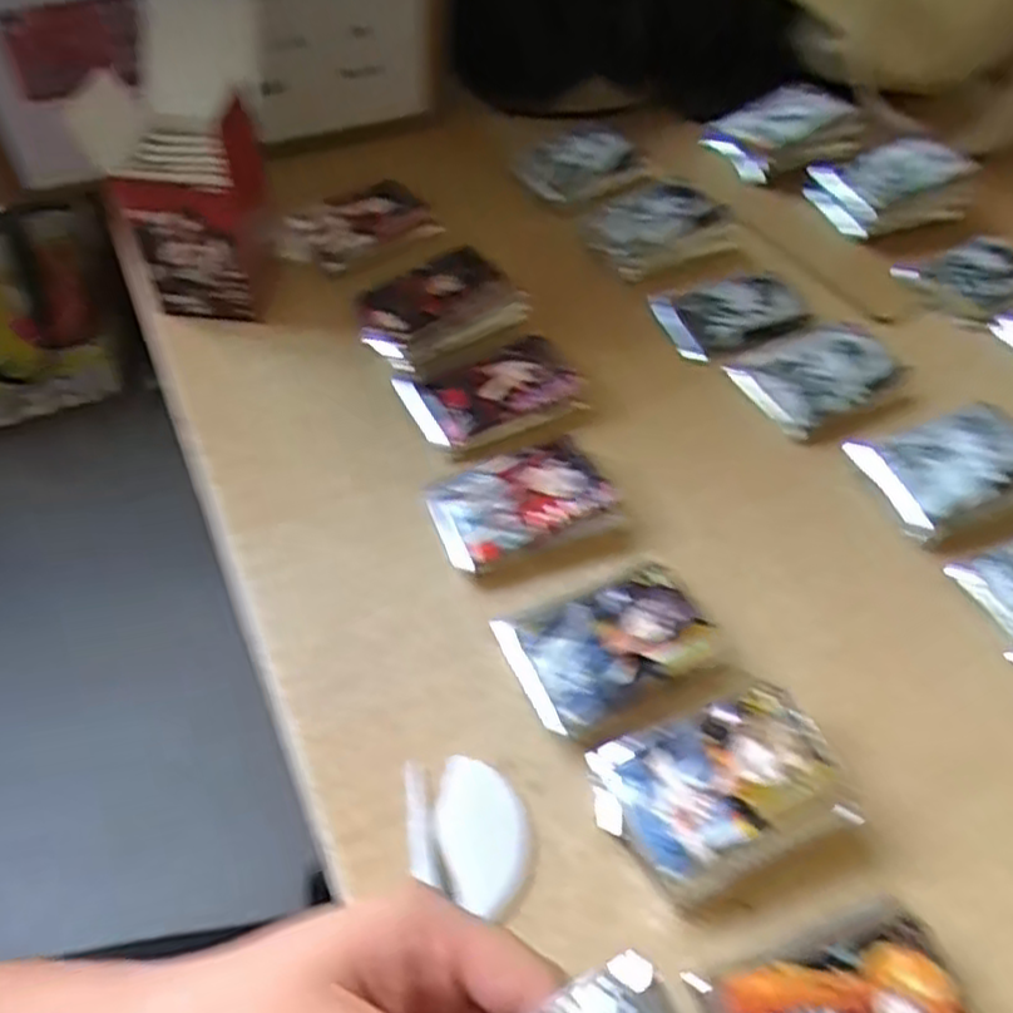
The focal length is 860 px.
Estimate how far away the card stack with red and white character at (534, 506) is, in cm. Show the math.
Edge pixels: (437, 534), (603, 472)
True size ≈ 9.2 cm
Size in the image = √((603 − 437)² + (534 − 472)²) = 177 px
Distance = focal length × true size ÷ size in the image = 860 × 9.2 ÷ 177 = 44.7 cm
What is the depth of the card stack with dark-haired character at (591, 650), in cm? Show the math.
Edge pixels: (521, 688), (691, 595)
True size ≈ 9.2 cm
Size in the image = √((691 − 521)² + (688 − 595)²) = 194 px
Distance = focal length × true size ÷ size in the image = 860 × 9.2 ÷ 194 = 40.8 cm
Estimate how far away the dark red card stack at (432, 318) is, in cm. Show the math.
Edge pixels: (366, 344), (505, 274)
True size ≈ 9.4 cm
Size in the image = √((505 − 366)² + (344 − 274)²) = 156 px
Distance = focal length × true size ÷ size in the image = 860 × 9.4 ÷ 156 = 51.8 cm
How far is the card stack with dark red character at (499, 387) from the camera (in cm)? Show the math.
Edge pixels: (413, 419), (574, 369)
True size ≈ 9.6 cm
Size in the image = √((574 − 413)² + (419 − 369)²) = 169 px
Distance = focal length × true size ÷ size in the image = 860 × 9.6 ÷ 169 = 48.9 cm
